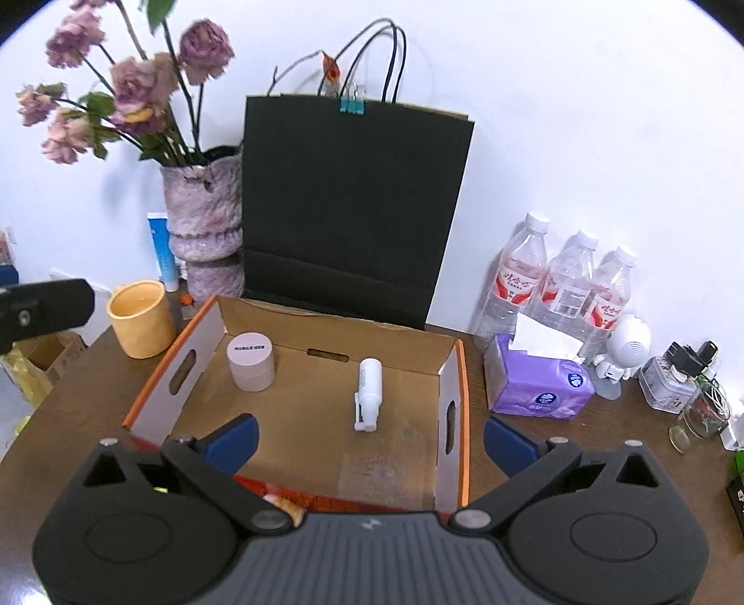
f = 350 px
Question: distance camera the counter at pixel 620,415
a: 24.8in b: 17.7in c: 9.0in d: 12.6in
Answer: b: 17.7in

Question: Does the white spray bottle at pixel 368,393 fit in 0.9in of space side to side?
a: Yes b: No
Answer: b: No

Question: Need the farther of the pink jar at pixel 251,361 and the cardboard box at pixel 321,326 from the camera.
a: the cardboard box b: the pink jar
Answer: a: the cardboard box

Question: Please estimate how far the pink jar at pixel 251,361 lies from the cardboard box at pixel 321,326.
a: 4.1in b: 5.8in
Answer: a: 4.1in

